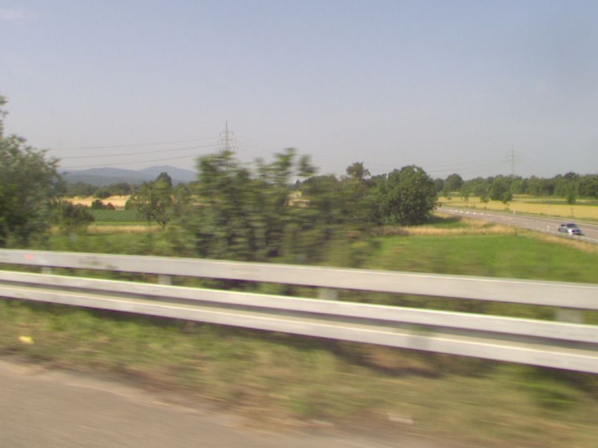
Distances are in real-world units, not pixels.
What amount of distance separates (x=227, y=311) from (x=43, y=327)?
282cm

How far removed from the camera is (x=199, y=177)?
1097cm

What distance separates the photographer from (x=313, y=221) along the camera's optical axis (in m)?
9.80

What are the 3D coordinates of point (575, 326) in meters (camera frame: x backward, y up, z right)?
(-7.66, -1.11, 3.11)

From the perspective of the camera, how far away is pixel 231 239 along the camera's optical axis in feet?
31.8

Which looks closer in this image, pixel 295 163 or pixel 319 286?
pixel 319 286

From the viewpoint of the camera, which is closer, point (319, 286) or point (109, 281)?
point (319, 286)

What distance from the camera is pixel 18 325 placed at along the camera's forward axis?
7915 millimetres

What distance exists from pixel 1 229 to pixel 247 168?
10894 mm

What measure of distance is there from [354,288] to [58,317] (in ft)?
13.1

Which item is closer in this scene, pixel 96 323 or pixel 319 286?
pixel 319 286

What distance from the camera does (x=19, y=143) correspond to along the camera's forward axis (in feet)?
74.9

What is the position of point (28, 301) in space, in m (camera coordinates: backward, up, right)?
(-8.12, -0.91, -3.32)

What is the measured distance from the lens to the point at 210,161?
30.4 ft

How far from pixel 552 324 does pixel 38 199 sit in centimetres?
1951

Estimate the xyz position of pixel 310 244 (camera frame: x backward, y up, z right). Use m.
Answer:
(-9.30, -0.28, 0.15)

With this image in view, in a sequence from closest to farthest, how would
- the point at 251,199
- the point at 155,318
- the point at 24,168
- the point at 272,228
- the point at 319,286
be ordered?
the point at 319,286 < the point at 155,318 < the point at 251,199 < the point at 272,228 < the point at 24,168

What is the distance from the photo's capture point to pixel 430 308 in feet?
26.1

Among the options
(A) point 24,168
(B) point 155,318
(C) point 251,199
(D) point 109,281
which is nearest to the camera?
(B) point 155,318

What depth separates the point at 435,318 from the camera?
306 inches

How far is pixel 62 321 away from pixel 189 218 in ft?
14.9

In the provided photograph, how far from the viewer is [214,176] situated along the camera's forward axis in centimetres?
935

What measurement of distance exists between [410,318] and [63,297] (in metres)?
3.94
